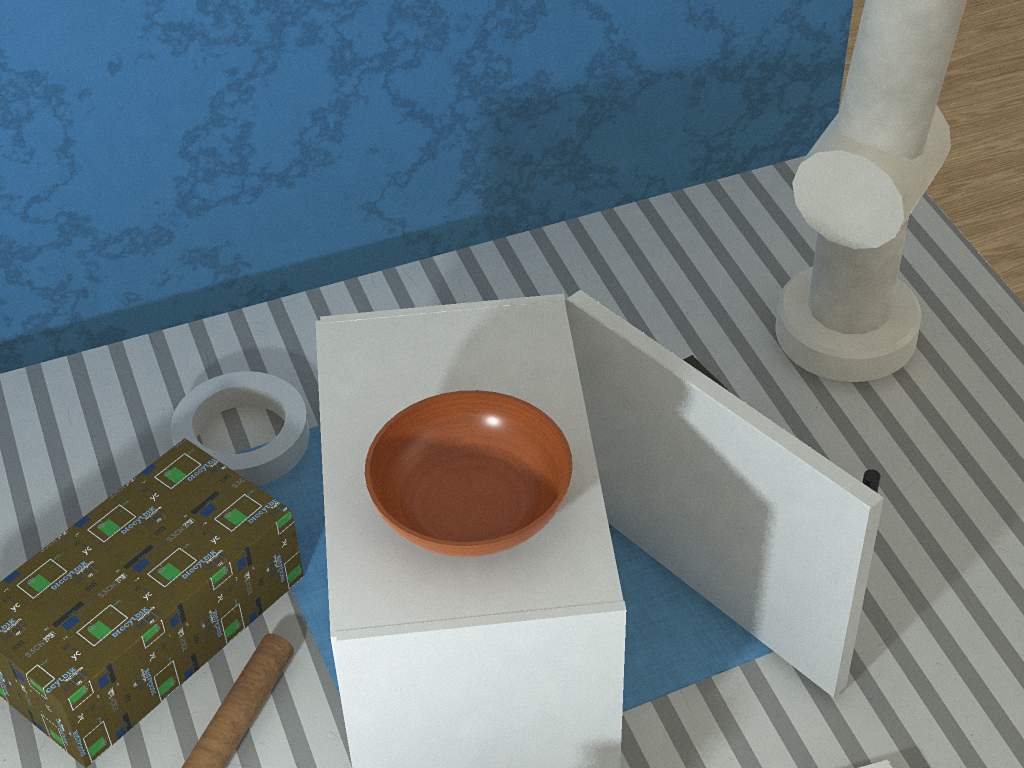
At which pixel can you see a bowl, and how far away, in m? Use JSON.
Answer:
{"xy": [468, 472], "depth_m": 1.104}

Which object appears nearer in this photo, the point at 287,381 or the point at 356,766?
the point at 356,766

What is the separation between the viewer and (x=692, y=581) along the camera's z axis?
1295mm

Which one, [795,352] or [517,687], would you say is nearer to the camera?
[517,687]

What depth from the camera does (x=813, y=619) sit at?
1.196 m

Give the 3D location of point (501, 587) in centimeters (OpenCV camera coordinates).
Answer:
(-0.6, 12.3, 104.4)

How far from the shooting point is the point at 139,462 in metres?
1.410

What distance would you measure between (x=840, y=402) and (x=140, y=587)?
592 millimetres

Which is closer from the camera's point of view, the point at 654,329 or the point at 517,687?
the point at 517,687

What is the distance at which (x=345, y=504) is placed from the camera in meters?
1.093

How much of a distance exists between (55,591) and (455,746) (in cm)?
31.5

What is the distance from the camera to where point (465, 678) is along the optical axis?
1.061m

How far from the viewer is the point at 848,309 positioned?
1.425m

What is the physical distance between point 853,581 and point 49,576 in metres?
0.559

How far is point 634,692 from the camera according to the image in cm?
124.0

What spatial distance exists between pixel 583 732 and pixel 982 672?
32.1cm

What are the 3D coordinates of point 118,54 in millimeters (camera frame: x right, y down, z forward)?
(-324, -271, 1422)

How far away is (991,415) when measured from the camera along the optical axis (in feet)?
4.669
